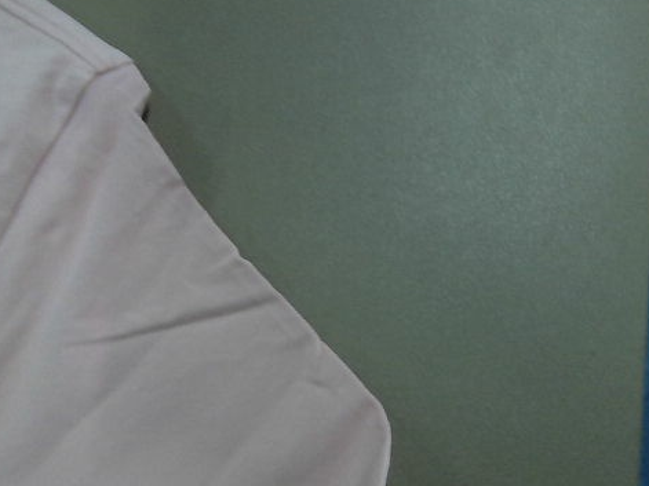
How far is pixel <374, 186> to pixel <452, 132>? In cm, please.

3.2

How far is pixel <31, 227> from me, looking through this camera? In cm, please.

20.7

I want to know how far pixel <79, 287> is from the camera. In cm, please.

20.2

